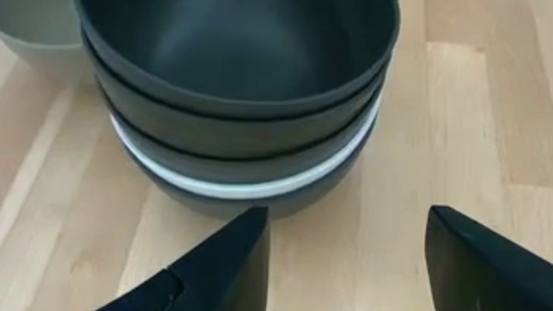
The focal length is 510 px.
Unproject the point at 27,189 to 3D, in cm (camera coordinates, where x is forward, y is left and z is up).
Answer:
(35.1, 16.6, -2.3)

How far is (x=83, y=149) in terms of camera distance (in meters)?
0.369

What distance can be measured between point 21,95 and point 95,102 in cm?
5.9

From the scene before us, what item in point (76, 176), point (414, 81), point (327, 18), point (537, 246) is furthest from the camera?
point (414, 81)

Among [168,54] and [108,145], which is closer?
[168,54]

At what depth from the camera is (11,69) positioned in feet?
1.359

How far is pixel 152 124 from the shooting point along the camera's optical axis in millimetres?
226

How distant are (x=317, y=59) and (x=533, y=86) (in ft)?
0.673

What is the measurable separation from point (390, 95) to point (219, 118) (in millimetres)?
214

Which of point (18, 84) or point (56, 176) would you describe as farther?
point (18, 84)

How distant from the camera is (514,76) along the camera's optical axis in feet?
1.307

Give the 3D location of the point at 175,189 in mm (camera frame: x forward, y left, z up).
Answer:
(262, 51, -17)

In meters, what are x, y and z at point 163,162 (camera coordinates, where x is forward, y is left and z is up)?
(0.248, 0.053, -0.003)

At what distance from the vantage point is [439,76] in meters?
0.399

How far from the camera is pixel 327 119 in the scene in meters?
0.224

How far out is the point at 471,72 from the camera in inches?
15.81

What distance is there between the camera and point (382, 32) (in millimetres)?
250

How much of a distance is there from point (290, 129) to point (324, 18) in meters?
0.098

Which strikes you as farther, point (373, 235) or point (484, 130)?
point (484, 130)

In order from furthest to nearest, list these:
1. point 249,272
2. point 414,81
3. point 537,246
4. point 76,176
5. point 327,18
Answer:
1. point 414,81
2. point 76,176
3. point 537,246
4. point 327,18
5. point 249,272

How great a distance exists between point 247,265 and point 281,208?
19.1 cm

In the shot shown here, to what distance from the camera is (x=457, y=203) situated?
0.338 meters

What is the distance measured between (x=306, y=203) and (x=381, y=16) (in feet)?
0.344
